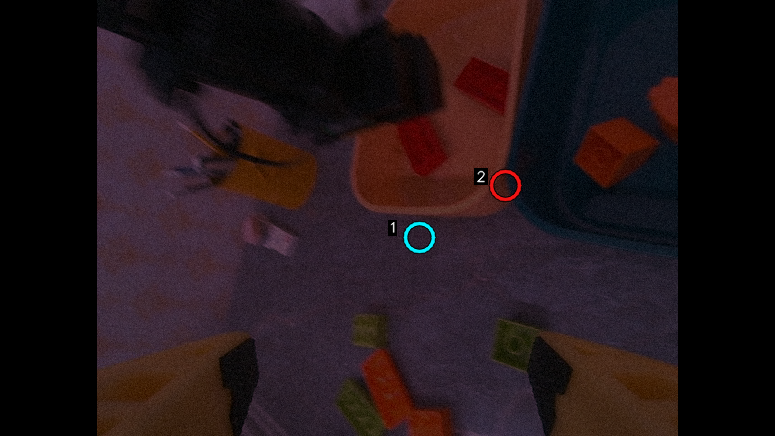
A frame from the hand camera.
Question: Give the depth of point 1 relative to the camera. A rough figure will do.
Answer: 363mm

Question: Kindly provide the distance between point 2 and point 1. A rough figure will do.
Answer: 120mm

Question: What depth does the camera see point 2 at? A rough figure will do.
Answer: 268mm

